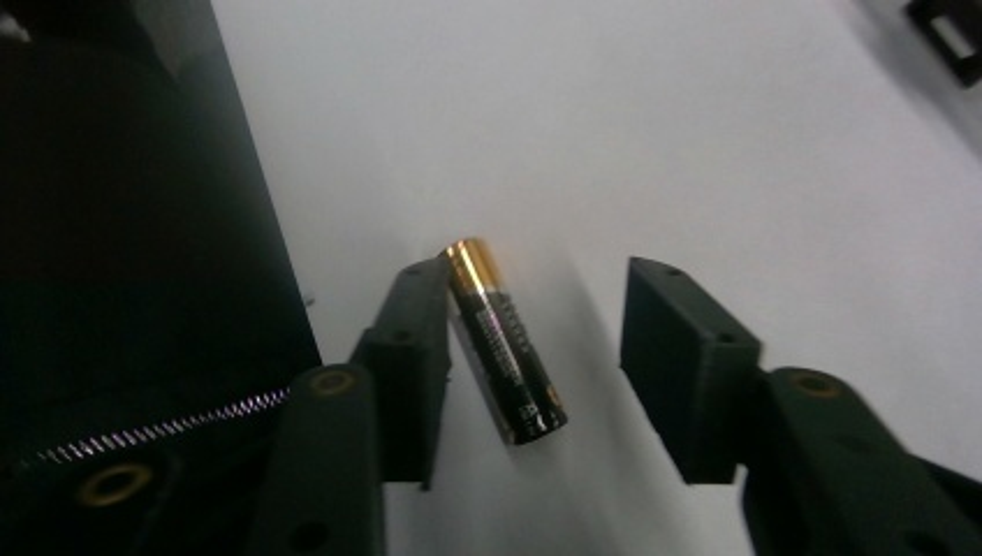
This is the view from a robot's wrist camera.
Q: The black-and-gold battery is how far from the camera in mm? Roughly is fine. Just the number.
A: 117
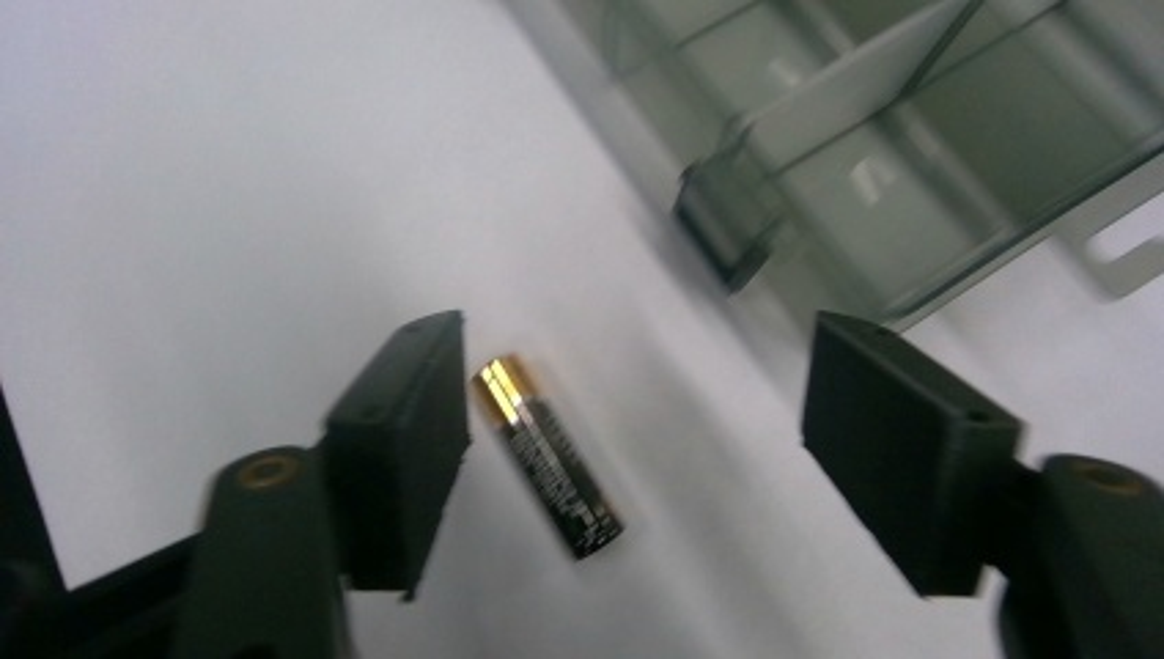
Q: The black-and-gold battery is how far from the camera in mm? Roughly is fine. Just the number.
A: 149
